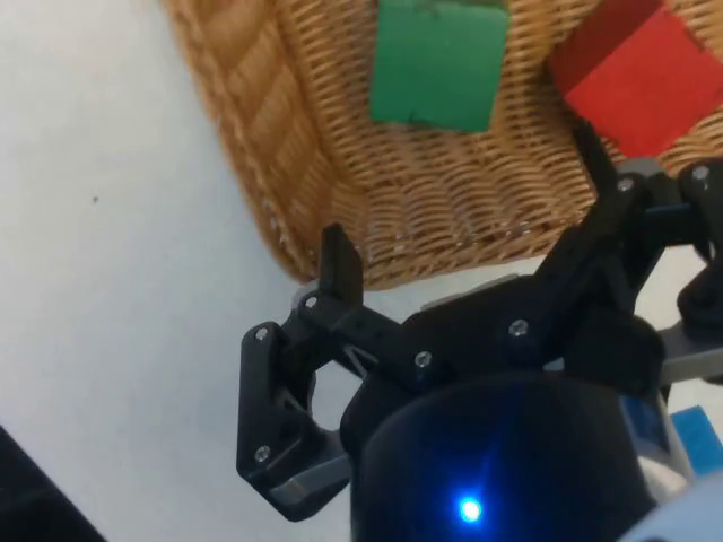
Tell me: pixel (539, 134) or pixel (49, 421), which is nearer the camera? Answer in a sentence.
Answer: Pixel (539, 134) sits closer.
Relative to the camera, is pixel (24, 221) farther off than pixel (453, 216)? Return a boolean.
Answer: true
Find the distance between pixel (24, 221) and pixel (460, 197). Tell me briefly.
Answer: Best guess: 24.8cm.
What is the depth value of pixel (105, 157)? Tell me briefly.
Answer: Approximately 37.1cm.
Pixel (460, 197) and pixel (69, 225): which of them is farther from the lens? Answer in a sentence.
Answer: Pixel (69, 225) is deeper.
